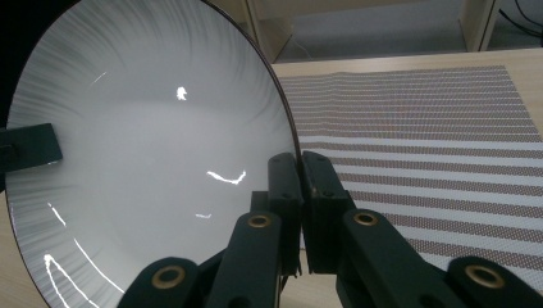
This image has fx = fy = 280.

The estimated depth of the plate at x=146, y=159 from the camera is 17 cm.
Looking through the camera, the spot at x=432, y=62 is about 42 cm away.
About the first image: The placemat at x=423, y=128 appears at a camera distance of 33 cm.
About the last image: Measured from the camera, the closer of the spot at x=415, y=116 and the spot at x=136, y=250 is the spot at x=136, y=250.
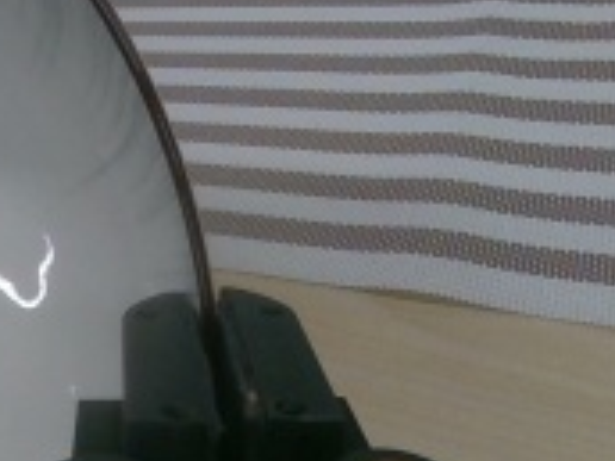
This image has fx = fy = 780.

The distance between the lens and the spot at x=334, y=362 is 24 cm.
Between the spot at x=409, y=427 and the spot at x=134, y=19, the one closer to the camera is the spot at x=409, y=427.
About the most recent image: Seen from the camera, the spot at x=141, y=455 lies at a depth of 7 cm.
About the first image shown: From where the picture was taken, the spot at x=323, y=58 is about 183 cm away.
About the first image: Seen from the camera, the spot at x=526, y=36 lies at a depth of 144 cm.
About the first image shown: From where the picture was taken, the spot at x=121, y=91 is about 17 cm away.
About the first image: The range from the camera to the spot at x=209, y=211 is 16 cm.
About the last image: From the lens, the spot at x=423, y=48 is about 33 cm away.
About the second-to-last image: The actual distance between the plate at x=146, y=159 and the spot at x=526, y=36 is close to 200 cm.
